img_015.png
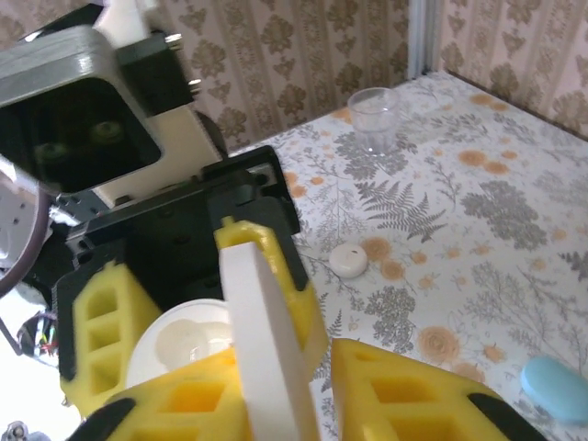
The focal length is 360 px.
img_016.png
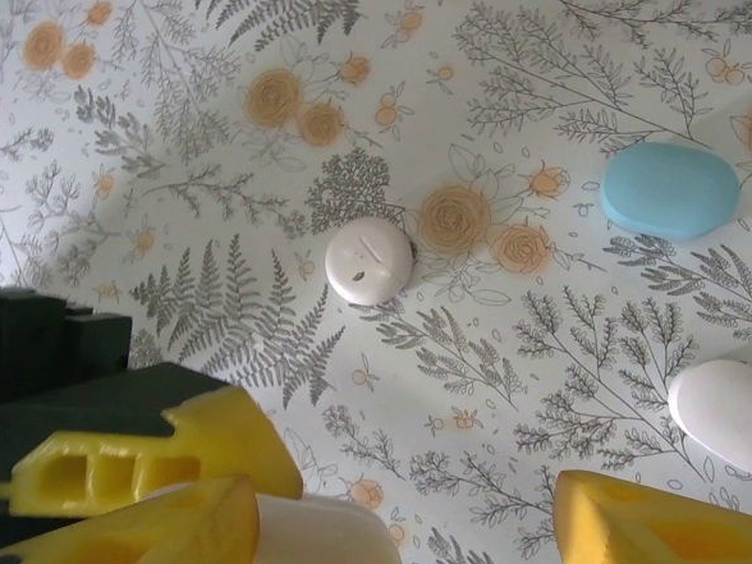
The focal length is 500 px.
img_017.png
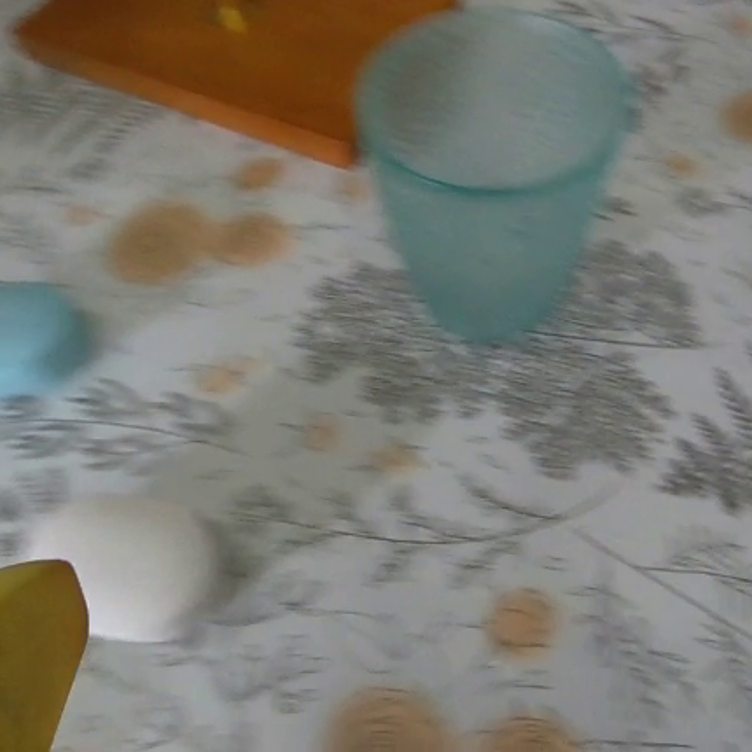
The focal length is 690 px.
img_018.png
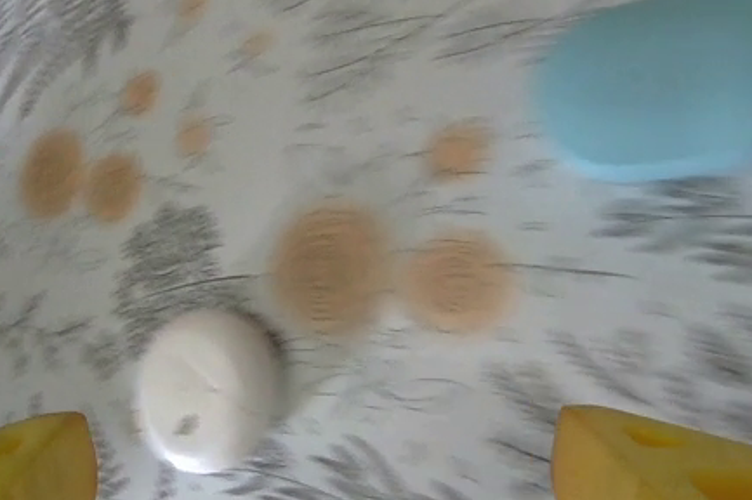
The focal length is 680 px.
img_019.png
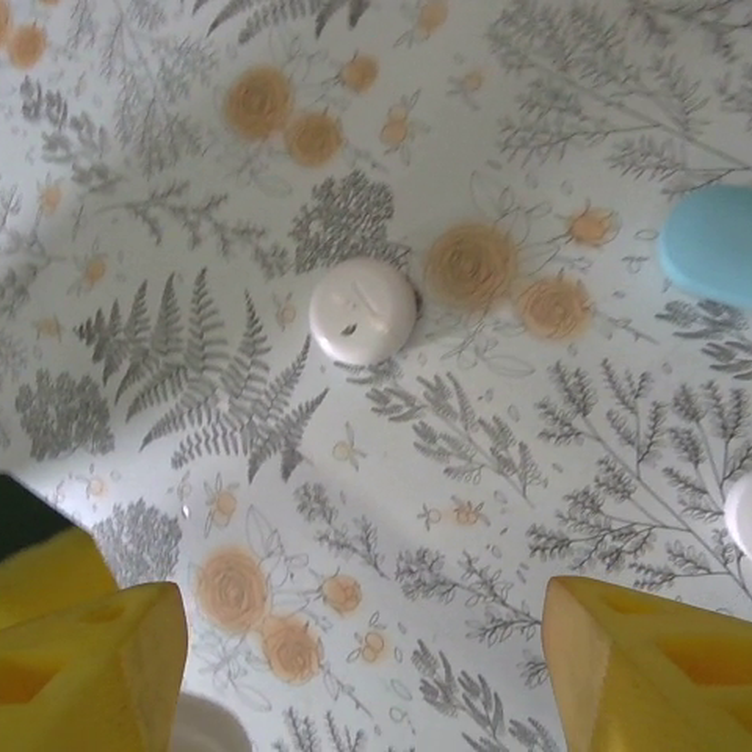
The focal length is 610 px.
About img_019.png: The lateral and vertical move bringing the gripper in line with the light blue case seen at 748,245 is 14.3cm right and 2.1cm up.
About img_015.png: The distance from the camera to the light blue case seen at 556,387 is 31.4cm.
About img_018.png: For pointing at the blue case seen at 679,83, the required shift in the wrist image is up.
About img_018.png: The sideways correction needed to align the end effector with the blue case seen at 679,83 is 7.9cm right.
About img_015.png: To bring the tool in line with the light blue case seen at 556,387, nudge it right.
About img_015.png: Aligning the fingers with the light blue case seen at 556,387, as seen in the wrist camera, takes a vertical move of 19.5cm down.
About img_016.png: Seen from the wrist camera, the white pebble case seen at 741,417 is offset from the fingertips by 14.6cm right.
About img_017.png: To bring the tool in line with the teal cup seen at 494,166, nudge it right.
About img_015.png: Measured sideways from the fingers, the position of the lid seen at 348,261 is 6.8cm right.
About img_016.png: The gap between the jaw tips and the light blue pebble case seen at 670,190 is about 20.5cm.
